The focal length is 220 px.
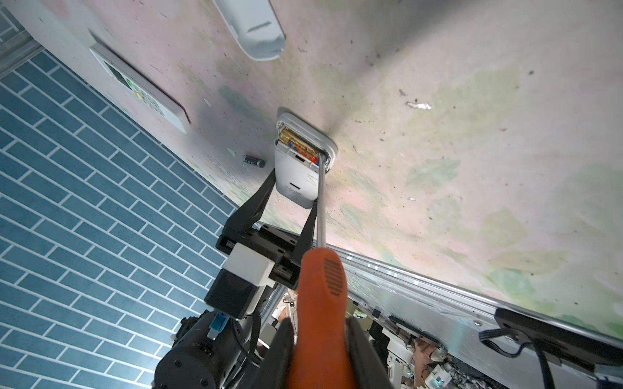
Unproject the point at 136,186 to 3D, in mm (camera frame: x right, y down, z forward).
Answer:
(-577, -53, 702)

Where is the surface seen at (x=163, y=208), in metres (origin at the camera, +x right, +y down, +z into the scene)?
(-0.519, 0.015, 0.742)

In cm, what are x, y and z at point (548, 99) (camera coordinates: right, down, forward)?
(8.2, -3.5, 7.8)

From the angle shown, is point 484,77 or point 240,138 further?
point 240,138

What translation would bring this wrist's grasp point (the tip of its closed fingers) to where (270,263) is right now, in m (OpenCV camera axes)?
(-0.035, -0.007, 0.079)

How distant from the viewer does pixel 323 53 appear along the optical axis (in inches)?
4.49

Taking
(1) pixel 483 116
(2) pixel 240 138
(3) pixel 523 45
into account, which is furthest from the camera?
(2) pixel 240 138

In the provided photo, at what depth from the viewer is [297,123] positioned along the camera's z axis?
6.74 inches

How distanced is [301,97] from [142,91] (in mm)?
280

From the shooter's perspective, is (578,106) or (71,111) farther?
(71,111)

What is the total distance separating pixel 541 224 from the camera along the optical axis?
121mm

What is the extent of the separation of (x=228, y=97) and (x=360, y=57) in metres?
0.151

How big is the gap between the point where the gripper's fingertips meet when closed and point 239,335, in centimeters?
17.4

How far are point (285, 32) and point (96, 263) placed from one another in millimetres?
878

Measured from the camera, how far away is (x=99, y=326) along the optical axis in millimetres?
666

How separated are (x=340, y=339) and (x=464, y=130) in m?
0.102

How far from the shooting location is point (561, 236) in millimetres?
120

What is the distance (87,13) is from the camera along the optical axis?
24.3cm

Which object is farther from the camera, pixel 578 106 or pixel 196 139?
pixel 196 139

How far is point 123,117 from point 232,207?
1.380 ft

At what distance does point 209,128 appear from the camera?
31.3 centimetres

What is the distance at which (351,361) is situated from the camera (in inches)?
2.78

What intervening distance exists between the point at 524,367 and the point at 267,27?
53.2cm

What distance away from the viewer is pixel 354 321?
9.0cm

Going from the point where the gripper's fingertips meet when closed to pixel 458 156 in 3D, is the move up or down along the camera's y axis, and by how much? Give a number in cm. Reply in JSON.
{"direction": "up", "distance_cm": 7.4}

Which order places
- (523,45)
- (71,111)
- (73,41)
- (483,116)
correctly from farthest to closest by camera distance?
(71,111) → (73,41) → (483,116) → (523,45)

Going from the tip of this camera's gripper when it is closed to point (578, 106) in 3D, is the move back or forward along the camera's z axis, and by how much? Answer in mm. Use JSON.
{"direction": "back", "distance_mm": 19}
